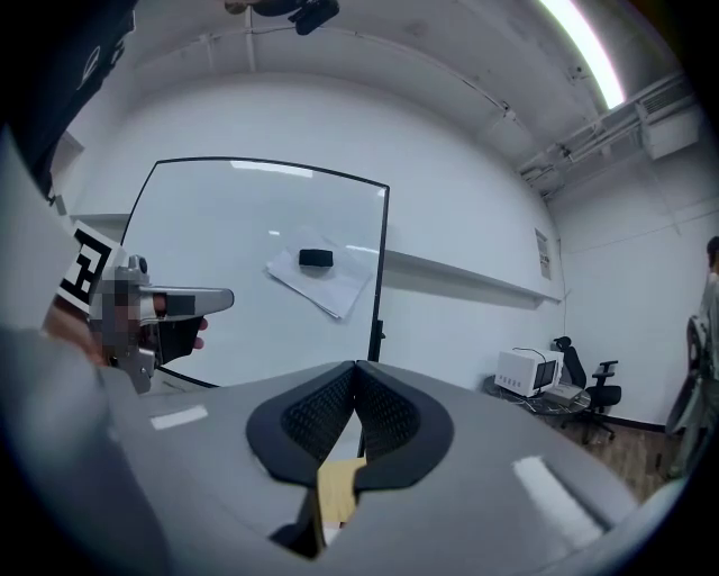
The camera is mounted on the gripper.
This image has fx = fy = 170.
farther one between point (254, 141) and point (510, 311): point (510, 311)
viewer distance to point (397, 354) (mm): 923
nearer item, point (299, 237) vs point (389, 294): point (299, 237)
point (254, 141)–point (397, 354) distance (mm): 1472
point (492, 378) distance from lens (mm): 1062
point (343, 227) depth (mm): 615
